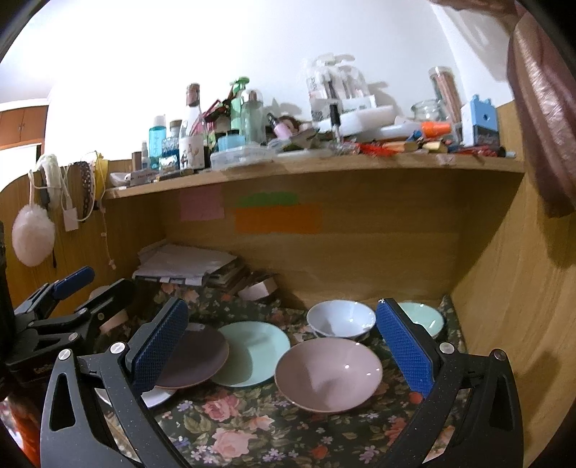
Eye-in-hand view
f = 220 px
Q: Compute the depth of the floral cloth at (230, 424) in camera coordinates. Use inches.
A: 9.2 inches
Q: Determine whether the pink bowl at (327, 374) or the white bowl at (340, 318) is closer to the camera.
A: the pink bowl
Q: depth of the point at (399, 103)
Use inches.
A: 13.9 inches
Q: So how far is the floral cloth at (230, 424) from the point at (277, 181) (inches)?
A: 18.5 inches
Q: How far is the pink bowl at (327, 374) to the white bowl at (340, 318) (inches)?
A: 6.9 inches
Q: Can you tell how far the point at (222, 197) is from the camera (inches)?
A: 20.9 inches
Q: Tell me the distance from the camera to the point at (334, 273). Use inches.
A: 19.4 inches
